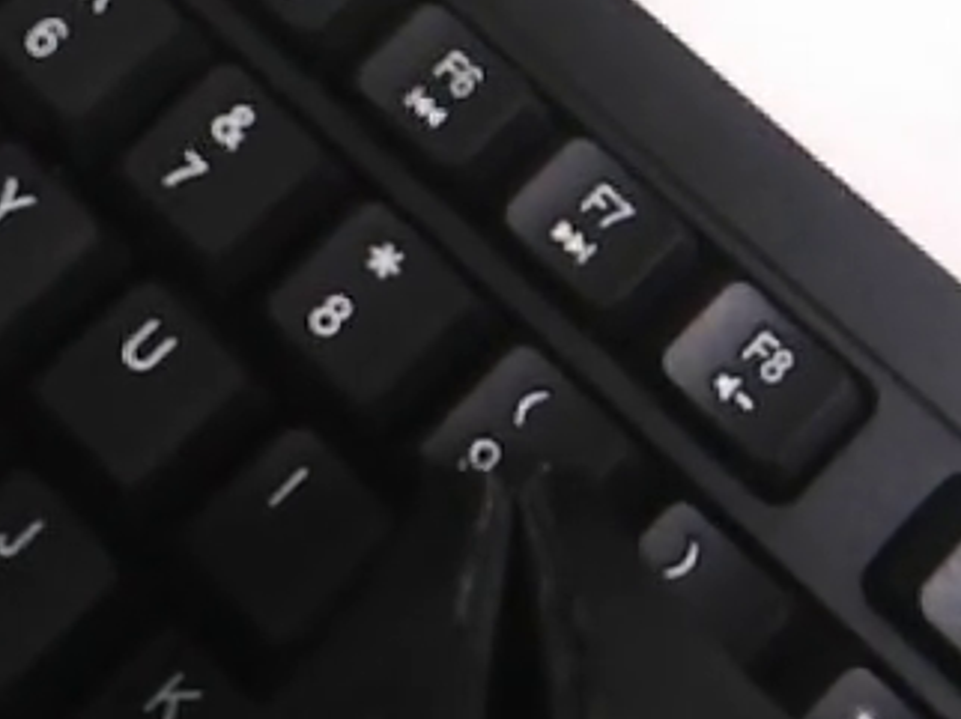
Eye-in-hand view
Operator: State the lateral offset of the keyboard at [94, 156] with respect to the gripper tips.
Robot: It comes to 3.8 centimeters left.
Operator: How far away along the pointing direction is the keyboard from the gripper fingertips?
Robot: 3.0 centimeters along the approach axis.
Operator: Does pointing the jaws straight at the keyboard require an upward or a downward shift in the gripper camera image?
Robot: Up, in the camera frame.
